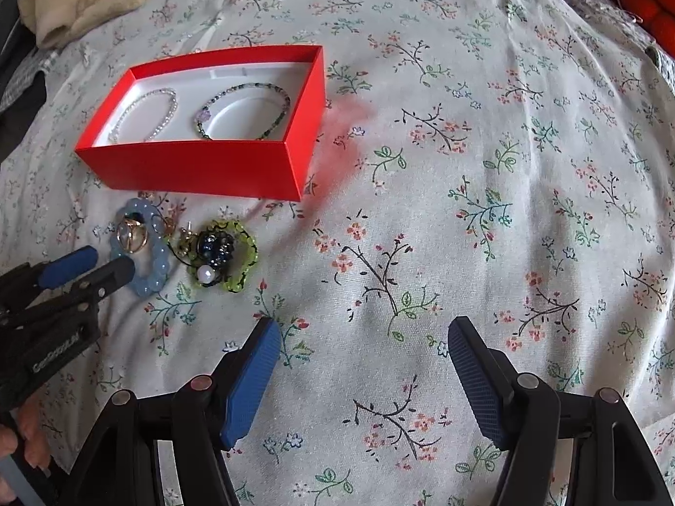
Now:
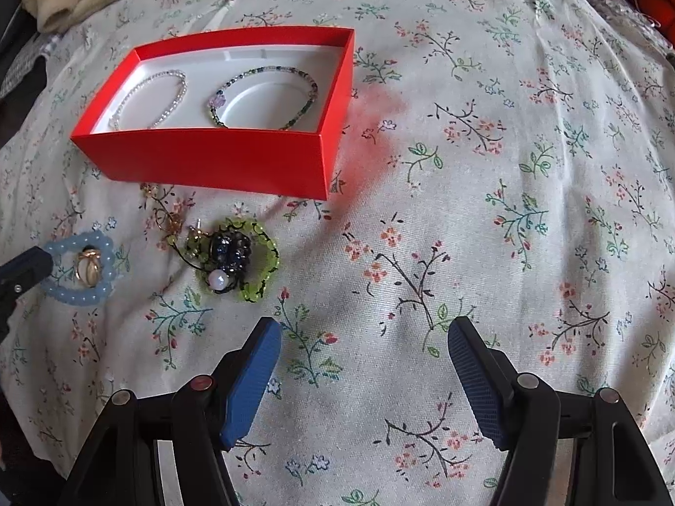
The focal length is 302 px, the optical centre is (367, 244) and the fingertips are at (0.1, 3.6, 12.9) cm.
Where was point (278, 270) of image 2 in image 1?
[257, 263]
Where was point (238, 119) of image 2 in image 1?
[221, 132]
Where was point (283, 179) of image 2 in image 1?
[259, 184]
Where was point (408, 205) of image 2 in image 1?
[373, 202]
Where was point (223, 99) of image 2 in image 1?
[209, 114]
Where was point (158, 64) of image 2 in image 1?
[152, 83]
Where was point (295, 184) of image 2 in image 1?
[270, 188]
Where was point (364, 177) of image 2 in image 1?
[333, 179]
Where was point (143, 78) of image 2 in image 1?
[139, 95]
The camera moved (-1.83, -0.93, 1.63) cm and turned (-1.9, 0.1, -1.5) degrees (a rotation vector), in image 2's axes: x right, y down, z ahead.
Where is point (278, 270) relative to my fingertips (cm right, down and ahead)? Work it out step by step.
In image 1: (257, 263)
Lens distortion: too large to triangulate
Depth by eye: about 15.6 cm
Right of the camera = (x - centre x) * depth / focal length = (278 - 367) * 15.6 / 302 = -4.6 cm
Down from the camera = (y - centre y) * depth / focal length = (270 - 244) * 15.6 / 302 = 1.3 cm
Offset = (right, down, depth) - fingertips = (-4.6, 1.3, 15.6) - (0.1, 3.6, 12.9) = (-4.7, -2.3, 2.7) cm
Between the fingers? no
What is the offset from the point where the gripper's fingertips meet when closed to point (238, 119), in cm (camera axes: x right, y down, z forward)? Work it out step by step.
In image 1: (221, 132)
Lens distortion: too large to triangulate
Depth by eye: about 14.7 cm
Right of the camera: about -7.2 cm
Down from the camera: about -7.0 cm
Offset = (right, down, depth) - fingertips = (-7.2, -7.0, 14.7) - (0.1, 3.6, 12.9) = (-7.3, -10.6, 1.8) cm
Between the fingers? no
